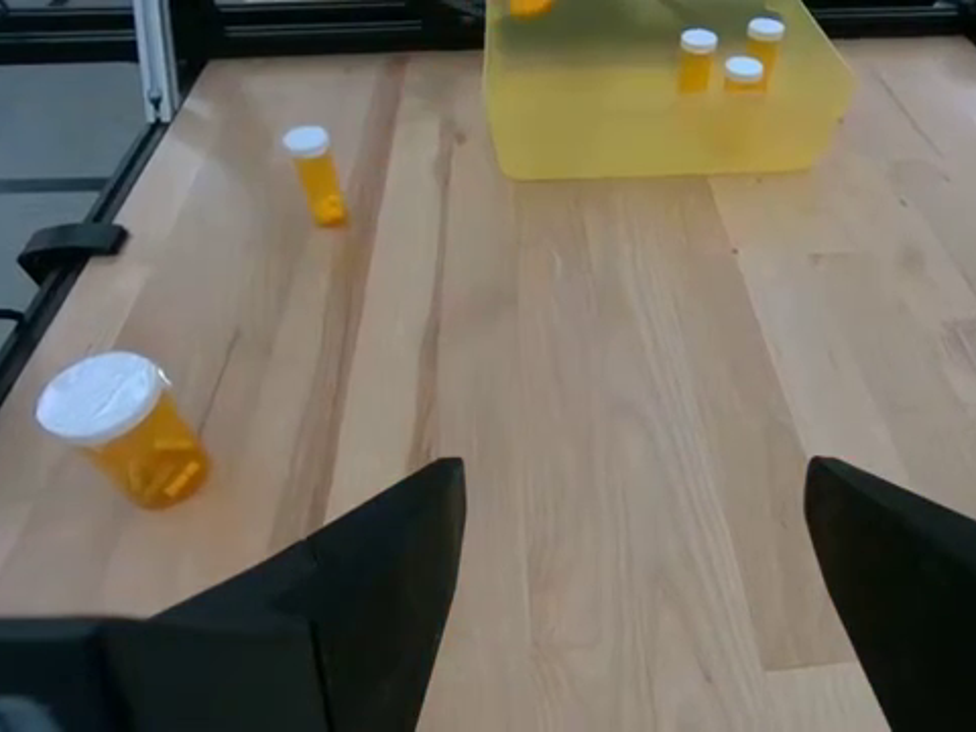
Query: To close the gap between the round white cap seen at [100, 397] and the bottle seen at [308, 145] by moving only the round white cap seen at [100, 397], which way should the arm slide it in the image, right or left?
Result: Right
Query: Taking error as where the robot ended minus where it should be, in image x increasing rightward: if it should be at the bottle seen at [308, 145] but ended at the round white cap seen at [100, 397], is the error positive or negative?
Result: Negative
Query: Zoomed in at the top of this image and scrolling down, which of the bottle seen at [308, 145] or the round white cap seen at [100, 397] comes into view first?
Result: The bottle
